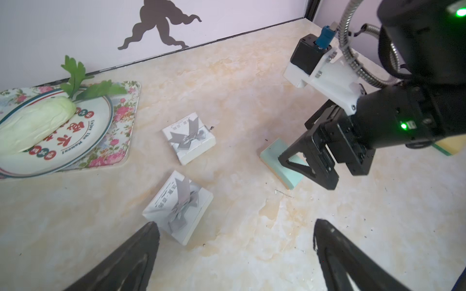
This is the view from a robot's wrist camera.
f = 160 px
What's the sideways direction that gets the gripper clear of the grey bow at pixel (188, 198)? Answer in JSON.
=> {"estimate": "right"}
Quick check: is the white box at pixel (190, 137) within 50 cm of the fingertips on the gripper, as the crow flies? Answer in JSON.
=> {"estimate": true}
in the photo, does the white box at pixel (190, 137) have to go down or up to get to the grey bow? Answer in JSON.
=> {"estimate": "down"}
